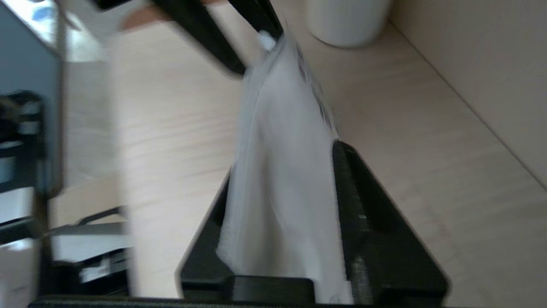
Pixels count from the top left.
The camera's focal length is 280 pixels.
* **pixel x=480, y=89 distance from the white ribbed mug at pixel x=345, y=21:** 15.0 centimetres
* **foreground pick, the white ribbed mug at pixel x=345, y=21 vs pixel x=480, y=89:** Pixel x=480, y=89
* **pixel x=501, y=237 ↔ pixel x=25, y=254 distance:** 57.6 centimetres
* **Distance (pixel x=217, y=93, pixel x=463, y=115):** 25.4 centimetres
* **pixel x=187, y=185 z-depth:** 25.4 centimetres
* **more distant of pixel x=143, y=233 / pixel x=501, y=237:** Pixel x=143, y=233
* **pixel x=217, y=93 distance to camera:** 30.7 centimetres
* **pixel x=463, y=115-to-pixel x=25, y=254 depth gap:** 12.7 centimetres
